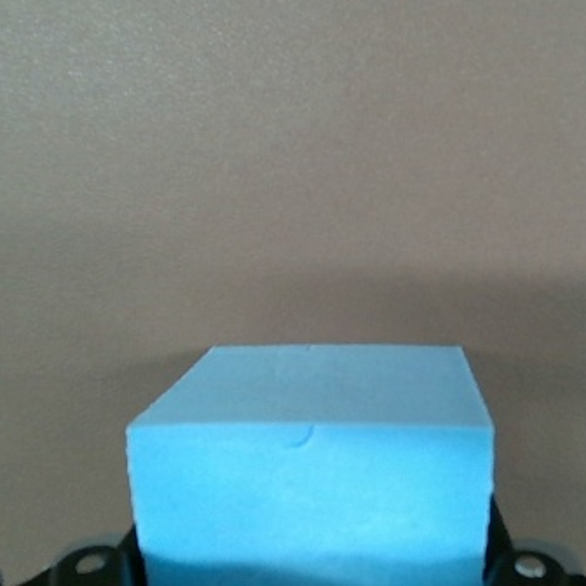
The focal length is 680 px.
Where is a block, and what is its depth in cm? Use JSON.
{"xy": [311, 480], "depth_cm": 11.2}
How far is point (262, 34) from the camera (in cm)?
15.7
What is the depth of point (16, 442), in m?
0.17
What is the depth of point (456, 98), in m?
0.16
